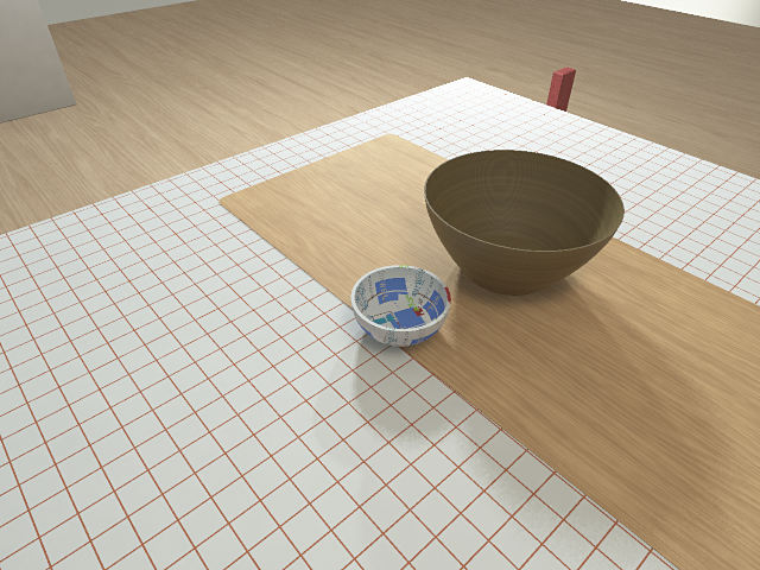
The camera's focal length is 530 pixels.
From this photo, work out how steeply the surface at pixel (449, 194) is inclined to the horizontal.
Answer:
65°
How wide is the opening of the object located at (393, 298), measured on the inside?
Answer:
2.9 inches
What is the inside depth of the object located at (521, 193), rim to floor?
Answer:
3.0 inches
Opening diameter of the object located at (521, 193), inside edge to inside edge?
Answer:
6.5 inches
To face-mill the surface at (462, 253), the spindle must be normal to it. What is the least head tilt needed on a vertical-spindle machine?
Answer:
66°
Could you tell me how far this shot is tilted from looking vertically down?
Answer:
50°
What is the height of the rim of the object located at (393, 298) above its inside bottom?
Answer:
1.1 inches
